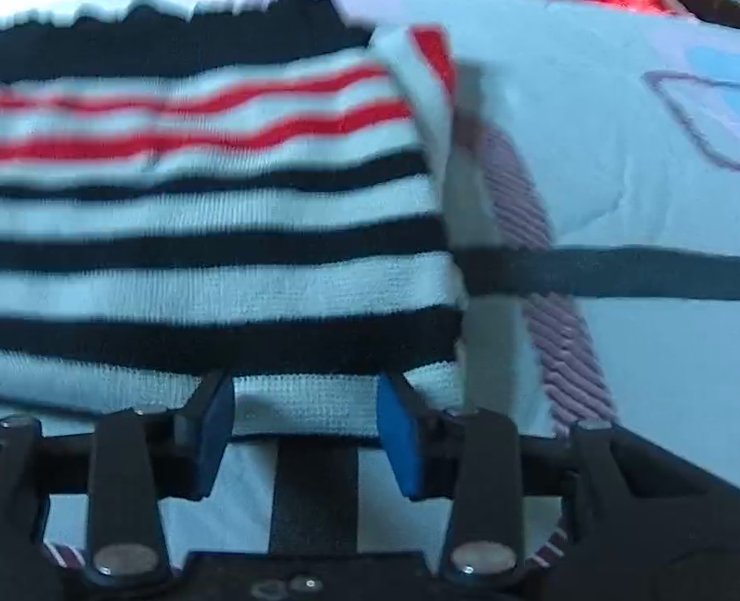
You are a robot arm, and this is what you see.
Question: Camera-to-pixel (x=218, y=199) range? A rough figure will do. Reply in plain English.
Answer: Somewhere near 22 cm.

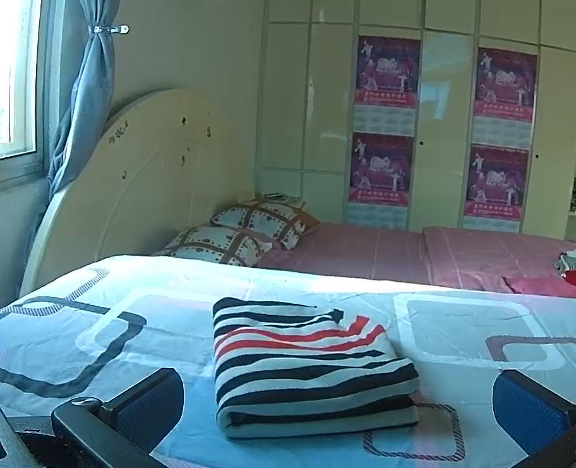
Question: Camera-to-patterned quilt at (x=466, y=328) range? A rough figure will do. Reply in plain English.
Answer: Somewhere near 73 cm.

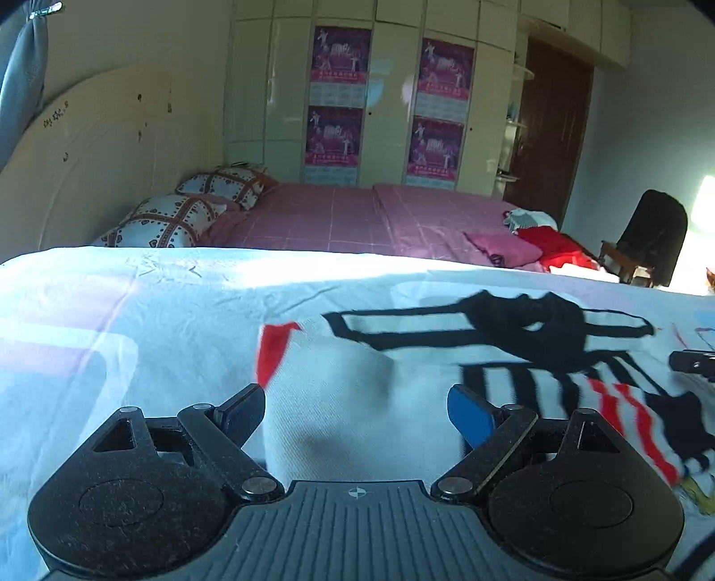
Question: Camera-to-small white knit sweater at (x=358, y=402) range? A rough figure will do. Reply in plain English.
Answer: Somewhere near 19 cm.

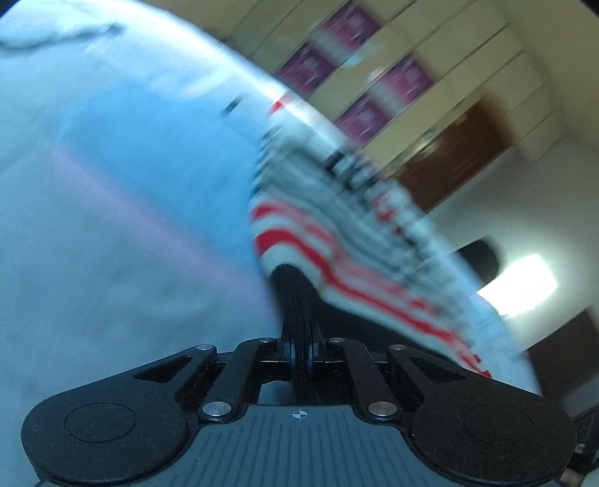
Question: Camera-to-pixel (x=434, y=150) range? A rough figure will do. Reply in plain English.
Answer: Somewhere near 315 cm.

